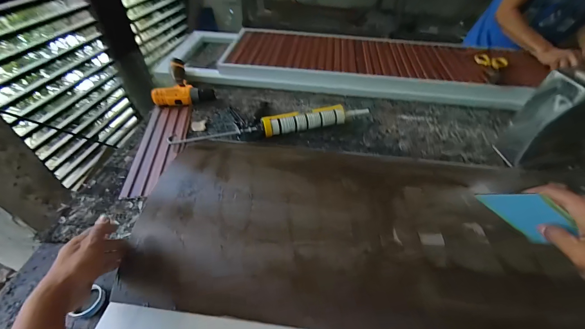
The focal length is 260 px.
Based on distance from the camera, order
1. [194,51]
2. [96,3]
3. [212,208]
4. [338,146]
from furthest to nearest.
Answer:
[96,3], [194,51], [338,146], [212,208]

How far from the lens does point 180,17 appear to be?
2.27 m

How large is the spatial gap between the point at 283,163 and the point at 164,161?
320 mm

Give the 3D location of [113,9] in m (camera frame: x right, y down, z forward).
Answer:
(-1.043, -0.906, 1.489)

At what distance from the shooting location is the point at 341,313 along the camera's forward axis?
0.40 metres

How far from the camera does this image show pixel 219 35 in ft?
4.11

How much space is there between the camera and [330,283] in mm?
417

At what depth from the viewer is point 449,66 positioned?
1.02 m

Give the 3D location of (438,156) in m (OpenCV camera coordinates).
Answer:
(0.397, -0.023, 0.694)

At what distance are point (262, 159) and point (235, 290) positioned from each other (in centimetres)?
27.8

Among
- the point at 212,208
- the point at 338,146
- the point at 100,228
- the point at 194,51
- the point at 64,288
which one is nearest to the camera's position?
the point at 64,288

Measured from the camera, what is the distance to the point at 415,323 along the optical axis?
39.5 centimetres

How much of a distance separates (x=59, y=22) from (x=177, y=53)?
1.14 m

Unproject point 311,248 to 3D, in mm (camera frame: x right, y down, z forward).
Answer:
(34, 145, 442)

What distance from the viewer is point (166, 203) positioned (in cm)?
49.7

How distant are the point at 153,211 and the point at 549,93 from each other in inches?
35.47

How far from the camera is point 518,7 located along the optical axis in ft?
3.65

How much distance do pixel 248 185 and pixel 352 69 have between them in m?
0.65

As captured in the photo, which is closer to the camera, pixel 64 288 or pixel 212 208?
pixel 64 288

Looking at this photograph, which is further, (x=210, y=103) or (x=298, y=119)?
(x=210, y=103)

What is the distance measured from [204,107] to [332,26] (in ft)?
5.98

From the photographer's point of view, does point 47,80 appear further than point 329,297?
Yes

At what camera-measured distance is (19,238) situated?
0.93 meters
